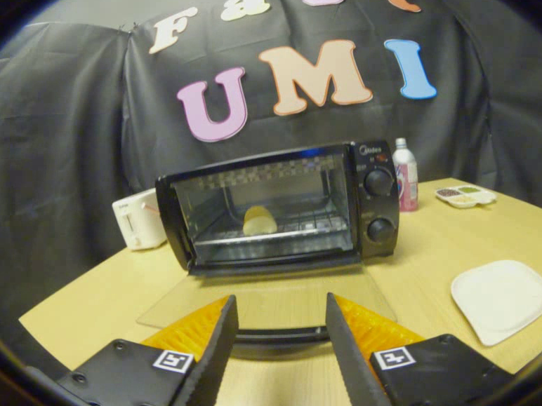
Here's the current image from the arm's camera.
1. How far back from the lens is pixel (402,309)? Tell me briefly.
8.3 inches or so.
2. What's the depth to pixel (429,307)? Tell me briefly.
Close to 7.7 inches.
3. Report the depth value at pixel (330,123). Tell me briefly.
Its depth is about 28.1 inches.
